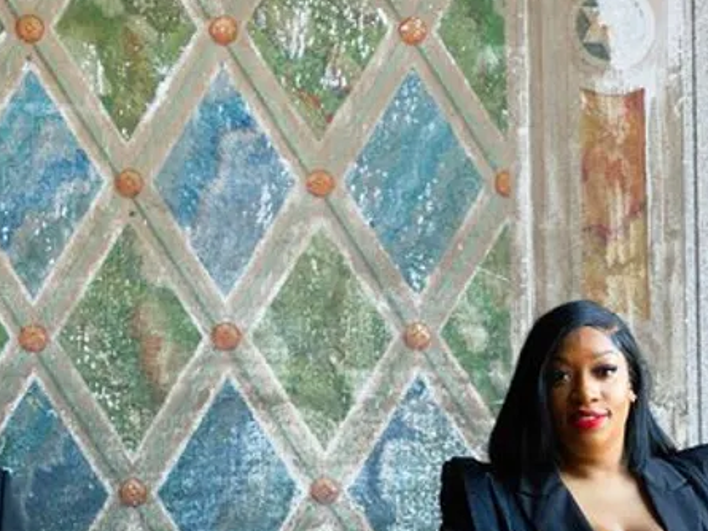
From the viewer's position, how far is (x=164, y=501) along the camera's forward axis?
4922 mm

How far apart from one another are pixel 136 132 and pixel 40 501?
96 cm

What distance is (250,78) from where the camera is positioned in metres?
5.03

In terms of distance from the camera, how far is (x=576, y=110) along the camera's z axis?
5.13 m

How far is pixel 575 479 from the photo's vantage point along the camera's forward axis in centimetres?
366

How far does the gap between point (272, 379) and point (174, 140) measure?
654mm

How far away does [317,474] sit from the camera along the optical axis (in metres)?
4.99

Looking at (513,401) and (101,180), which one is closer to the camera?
(513,401)

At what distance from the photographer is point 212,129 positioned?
16.4 feet

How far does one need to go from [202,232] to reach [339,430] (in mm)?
609

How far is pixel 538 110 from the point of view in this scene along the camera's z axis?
511 cm

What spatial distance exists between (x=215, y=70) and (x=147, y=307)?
628mm

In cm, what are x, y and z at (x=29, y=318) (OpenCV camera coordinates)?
(-81, 13, 490)

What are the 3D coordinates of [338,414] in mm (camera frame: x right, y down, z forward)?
(-40, 378, 5007)

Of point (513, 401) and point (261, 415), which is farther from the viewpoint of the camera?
point (261, 415)

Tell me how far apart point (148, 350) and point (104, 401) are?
0.17 metres

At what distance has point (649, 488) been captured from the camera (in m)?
3.65

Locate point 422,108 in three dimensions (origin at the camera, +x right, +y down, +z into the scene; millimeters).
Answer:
(174, -400, 5081)

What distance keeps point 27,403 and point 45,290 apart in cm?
29

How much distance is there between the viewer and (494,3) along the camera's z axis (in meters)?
5.12
